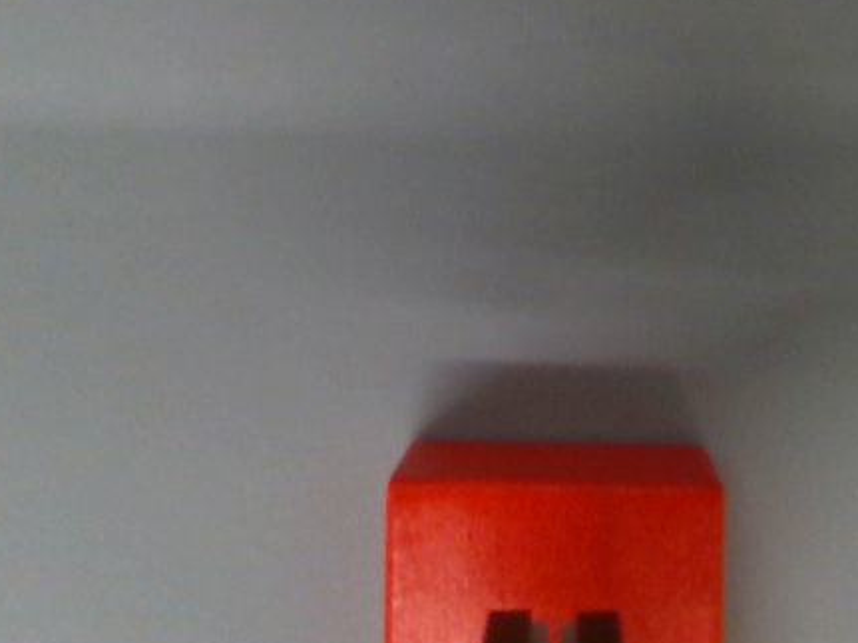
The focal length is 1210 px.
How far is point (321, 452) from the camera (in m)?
0.178
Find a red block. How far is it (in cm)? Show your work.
Pixel: (556, 530)
Opposite edges: (387, 573), (723, 573)
Size in pixels = 723 - 387 = 336 px
Physical size ≈ 4.4 cm
Distance = focal length * physical size / size in pixels = 1210 * 4.4 / 336 = 15.8 cm
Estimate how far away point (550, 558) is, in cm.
15.9
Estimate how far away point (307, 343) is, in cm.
17.6
